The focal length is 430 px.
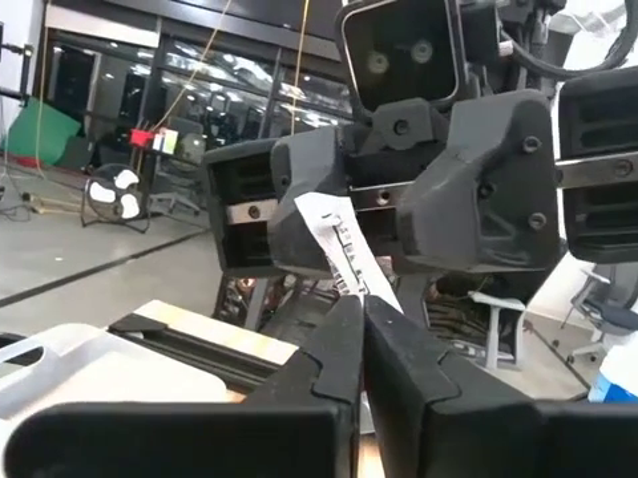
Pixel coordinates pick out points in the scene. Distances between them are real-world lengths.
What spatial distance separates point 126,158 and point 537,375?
4329 mm

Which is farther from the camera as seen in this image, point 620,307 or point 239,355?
point 620,307

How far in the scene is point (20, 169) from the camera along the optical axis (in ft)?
15.05

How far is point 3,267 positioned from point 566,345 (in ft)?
14.30

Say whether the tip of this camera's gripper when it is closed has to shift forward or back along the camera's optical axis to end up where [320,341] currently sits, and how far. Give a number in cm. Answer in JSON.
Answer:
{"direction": "back", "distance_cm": 3.2}

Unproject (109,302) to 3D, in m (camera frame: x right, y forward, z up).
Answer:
(-1.271, 2.611, -0.384)

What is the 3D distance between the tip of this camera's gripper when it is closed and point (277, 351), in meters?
0.63

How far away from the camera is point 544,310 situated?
162.76 inches

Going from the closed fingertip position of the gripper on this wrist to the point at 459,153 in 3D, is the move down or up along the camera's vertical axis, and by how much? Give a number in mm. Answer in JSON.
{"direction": "up", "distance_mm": 48}

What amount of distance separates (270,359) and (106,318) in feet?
6.84

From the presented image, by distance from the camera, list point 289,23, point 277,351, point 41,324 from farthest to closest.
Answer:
point 289,23
point 41,324
point 277,351

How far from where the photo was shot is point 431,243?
12.0 cm

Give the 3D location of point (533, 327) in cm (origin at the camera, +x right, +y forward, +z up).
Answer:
(203.8, 403.9, -84.0)

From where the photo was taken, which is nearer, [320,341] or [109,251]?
[320,341]

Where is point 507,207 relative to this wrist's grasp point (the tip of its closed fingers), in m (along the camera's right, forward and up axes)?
(0.053, 0.037, 0.031)

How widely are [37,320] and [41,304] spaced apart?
0.19 metres

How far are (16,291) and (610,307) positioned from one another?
4.42 m

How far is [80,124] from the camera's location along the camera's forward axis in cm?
456.4

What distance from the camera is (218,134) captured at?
455.0 centimetres

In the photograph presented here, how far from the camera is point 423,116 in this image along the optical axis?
16.5cm

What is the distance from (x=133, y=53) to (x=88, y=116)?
81.2 cm

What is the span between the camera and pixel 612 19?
11.892 ft

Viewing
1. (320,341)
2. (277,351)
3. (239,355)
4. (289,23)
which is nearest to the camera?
(320,341)

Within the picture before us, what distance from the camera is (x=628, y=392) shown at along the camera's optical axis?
1.371 ft

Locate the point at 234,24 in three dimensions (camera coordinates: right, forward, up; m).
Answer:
(-0.861, 4.396, 2.189)

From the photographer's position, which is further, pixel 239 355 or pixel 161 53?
pixel 161 53

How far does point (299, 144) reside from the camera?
0.567 feet
